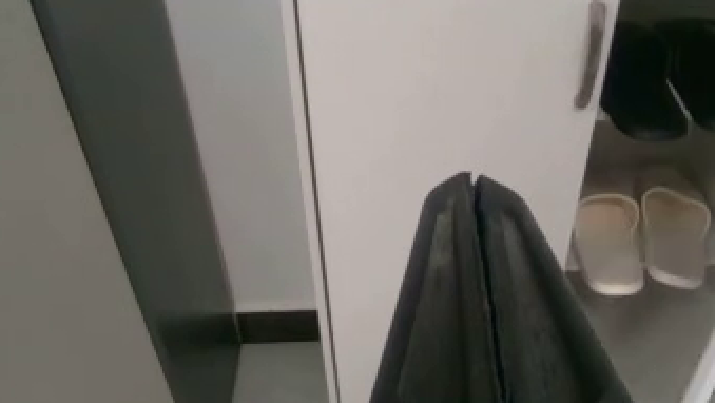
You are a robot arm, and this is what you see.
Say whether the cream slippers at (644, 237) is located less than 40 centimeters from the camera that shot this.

No

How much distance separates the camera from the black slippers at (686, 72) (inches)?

Around 26.5 inches

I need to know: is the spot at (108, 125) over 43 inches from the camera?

No

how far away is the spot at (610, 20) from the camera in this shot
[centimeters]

Around 50.7 centimeters

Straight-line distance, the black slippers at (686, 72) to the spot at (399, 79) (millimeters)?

Around 326 millimeters

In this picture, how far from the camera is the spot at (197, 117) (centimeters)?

Around 88.2 centimeters

